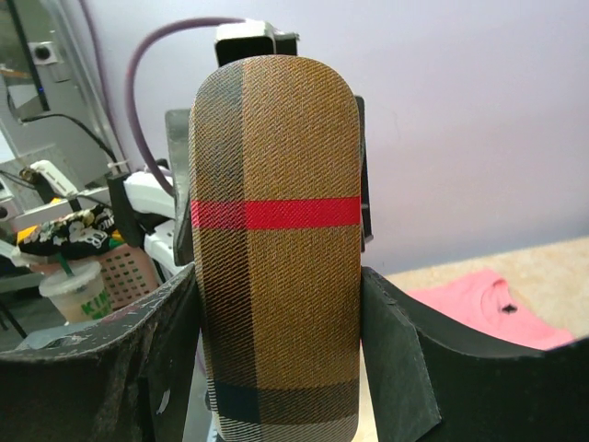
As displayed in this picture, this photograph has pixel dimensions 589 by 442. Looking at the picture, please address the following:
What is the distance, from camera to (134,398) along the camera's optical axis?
0.077m

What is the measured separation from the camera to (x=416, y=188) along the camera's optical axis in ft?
2.548

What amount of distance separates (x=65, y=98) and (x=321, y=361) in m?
0.773

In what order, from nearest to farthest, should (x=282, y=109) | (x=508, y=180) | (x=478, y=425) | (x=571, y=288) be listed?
(x=478, y=425), (x=282, y=109), (x=571, y=288), (x=508, y=180)

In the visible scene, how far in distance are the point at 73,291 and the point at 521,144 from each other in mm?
962

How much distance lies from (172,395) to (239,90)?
94 millimetres

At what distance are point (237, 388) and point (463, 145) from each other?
748 millimetres

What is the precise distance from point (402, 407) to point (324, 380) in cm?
3.9

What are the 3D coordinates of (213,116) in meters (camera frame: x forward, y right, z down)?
(0.116, -0.026, -0.035)

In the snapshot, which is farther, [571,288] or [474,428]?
[571,288]

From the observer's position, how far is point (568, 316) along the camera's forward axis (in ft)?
1.905

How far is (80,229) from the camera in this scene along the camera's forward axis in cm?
80.5

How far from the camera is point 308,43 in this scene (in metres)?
0.671

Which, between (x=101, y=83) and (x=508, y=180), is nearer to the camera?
(x=101, y=83)

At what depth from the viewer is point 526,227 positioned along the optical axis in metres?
0.807

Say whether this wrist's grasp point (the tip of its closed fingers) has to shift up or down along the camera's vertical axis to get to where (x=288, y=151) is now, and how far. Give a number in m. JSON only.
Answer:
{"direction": "up", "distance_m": 0.044}

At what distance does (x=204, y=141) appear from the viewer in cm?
11.7

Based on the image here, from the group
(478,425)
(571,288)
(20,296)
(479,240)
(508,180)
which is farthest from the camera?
(20,296)

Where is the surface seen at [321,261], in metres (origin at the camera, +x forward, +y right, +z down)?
(0.123, 0.009, 0.013)

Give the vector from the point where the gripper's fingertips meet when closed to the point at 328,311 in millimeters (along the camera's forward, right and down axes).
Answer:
(-24, 15, 10)

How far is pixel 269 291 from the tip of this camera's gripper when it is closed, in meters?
0.028

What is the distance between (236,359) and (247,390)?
12 millimetres

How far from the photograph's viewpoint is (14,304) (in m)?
2.710

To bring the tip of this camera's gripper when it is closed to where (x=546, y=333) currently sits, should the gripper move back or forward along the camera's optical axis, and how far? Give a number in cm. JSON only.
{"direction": "forward", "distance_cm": 38.1}

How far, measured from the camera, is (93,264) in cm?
78.4

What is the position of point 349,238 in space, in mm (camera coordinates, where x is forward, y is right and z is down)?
(125, 19, 5)
